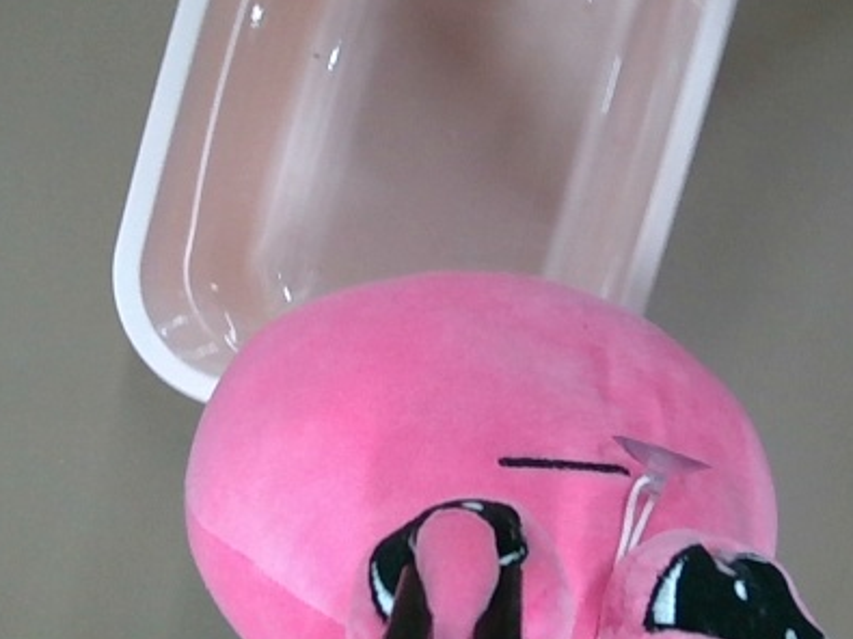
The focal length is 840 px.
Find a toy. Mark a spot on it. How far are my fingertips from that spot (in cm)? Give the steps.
Where the fingertips would meet: pixel (462, 612), depth ~ 16.4 cm
Toy: pixel (465, 424), depth ~ 20.8 cm
Ahead = object depth - fingertip depth = 20.8 - 16.4 = 4.4 cm
Right of the fingertips ~ -0.2 cm
Down from the fingertips ~ -3.1 cm
Total distance = sqrt(ahead**2 + right**2 + down**2) = sqrt(4.4**2 + (-0.2)**2 + (-3.1)**2) = 5.4 cm
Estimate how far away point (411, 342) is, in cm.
23.3
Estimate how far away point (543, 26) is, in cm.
50.7
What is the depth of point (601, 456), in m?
0.204
